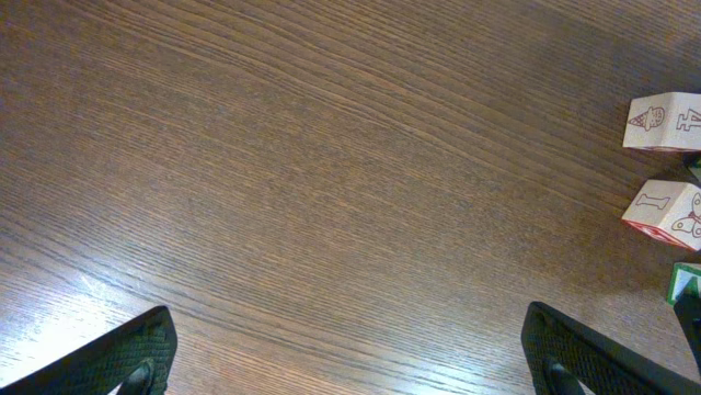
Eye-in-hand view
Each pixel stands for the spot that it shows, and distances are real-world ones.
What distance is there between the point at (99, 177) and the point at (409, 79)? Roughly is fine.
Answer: Estimated: 209 mm.
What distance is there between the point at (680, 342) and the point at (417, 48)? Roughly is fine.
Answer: Estimated: 274 mm.
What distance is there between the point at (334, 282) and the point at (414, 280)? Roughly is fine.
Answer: Estimated: 54 mm.
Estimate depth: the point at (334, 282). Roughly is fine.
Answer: Around 239 mm.
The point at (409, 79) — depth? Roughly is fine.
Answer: 223 mm from the camera.
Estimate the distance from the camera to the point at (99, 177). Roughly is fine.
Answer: I'd estimate 228 mm.
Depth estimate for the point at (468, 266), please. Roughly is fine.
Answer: Estimated at 239 mm.
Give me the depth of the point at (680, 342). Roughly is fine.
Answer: Close to 248 mm.
